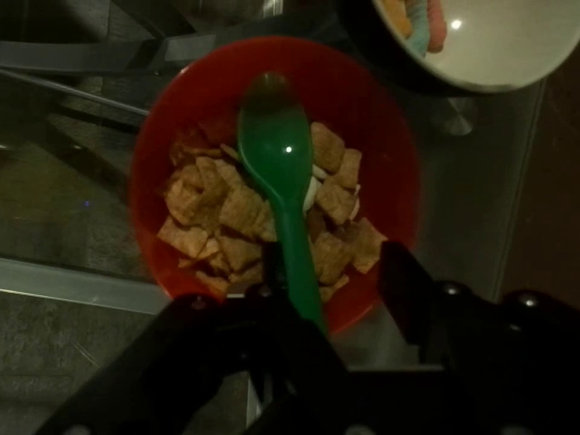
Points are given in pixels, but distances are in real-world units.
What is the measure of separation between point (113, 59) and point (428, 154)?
0.45m

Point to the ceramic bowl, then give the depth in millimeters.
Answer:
(504,42), 220 millimeters

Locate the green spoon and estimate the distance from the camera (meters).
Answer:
(281, 157), 0.188 meters

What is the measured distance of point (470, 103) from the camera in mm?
277

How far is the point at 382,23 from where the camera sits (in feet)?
0.56

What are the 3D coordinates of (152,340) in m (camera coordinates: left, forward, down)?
(0.032, 0.102, 0.029)

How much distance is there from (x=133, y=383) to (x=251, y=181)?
11.7 centimetres

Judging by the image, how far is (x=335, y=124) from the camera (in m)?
0.21

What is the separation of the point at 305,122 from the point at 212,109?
0.134 feet

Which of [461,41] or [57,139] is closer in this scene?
[461,41]

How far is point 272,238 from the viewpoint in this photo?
188 millimetres

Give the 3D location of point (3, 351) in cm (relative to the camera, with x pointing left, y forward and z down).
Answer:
(57.0, 83.9, 26.7)

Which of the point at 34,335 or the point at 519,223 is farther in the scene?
the point at 34,335

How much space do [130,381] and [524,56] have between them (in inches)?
8.21

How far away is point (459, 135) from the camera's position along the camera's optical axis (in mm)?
270

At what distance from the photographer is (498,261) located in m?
0.29

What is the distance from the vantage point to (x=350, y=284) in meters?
0.20

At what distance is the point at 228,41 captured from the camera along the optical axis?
44.1 centimetres

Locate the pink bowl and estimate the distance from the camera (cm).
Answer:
(203, 91), 18.1 cm

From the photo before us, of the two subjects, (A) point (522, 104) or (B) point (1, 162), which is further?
(B) point (1, 162)
